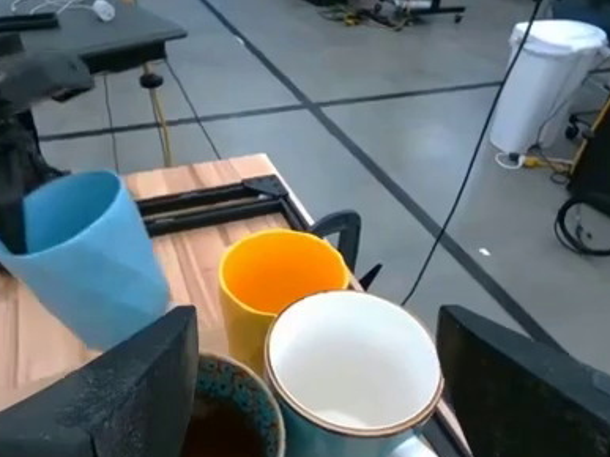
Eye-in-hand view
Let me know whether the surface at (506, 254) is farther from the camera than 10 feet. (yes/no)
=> No
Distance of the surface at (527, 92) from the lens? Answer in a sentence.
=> From the look of it, the surface at (527, 92) is 9.1 feet from the camera.
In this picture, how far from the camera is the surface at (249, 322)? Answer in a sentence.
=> The surface at (249, 322) lies at roughly 1.1 feet from the camera.
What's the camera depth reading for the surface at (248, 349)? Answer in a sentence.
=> Along the camera's viewing axis, the surface at (248, 349) is 1.2 feet out.
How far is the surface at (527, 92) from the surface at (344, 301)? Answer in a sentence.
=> Between the surface at (527, 92) and the surface at (344, 301), the distance is 9.2 feet.
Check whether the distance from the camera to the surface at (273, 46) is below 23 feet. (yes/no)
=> Yes
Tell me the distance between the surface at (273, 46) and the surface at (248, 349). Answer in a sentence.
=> The vector from the surface at (273, 46) to the surface at (248, 349) has a length of 13.5 feet.
